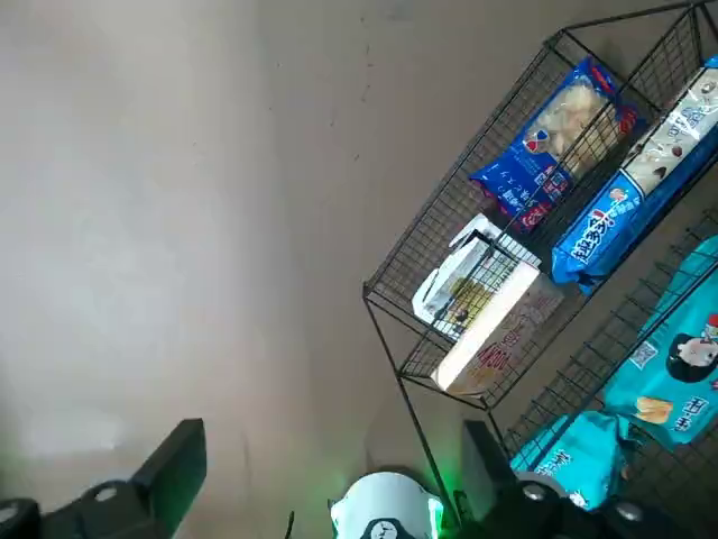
**Question:** Along the gripper's axis, how far is the teal packets seen at (672, 372) ahead of the jaws? [inches] No need to be exact.
**Answer:** ~3 in

**Question:** How far should the hand move laterally to line up with the teal packets seen at (672, 372)? [inches] No need to be exact.
**Answer:** Right by 7 in

